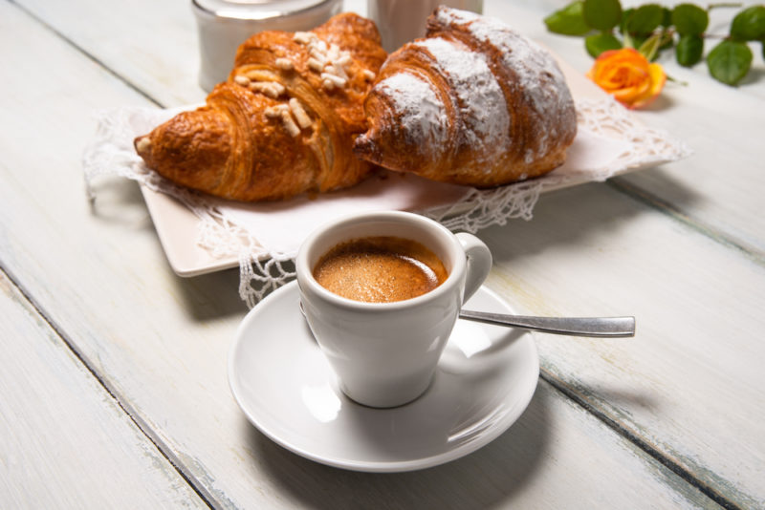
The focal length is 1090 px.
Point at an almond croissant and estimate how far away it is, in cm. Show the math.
Pixel: (276, 116)
Edges: (171, 180), (383, 52)
Size in the image = √((383 − 171)² + (180 − 52)²) = 248 px
True size ≈ 12.0 cm
Depth = focal length × true size / size in the image = 1090 × 12.0 / 248 = 52.7 cm
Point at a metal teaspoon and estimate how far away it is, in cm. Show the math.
Pixel: (559, 323)
Edges: (460, 317), (634, 329)
Size in the image = √((634 − 460)² + (329 − 317)²) = 174 px
True size ≈ 6.7 cm
Depth = focal length × true size / size in the image = 1090 × 6.7 / 174 = 42.0 cm
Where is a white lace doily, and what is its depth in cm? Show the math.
Pixel: (413, 193)
Edges: (88, 188), (686, 155)
Size in the image = √((686 − 88)² + (188 − 155)²) = 599 px
True size ≈ 28.8 cm
Depth = focal length × true size / size in the image = 1090 × 28.8 / 599 = 52.4 cm
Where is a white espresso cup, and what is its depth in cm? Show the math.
Pixel: (391, 328)
Edges: (347, 394), (431, 221)
Size in the image = √((431 − 347)² + (394 − 221)²) = 192 px
True size ≈ 6.9 cm
Depth = focal length × true size / size in the image = 1090 × 6.9 / 192 = 39.2 cm
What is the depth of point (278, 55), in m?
0.54
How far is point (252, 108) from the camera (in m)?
0.52
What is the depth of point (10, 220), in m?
0.52
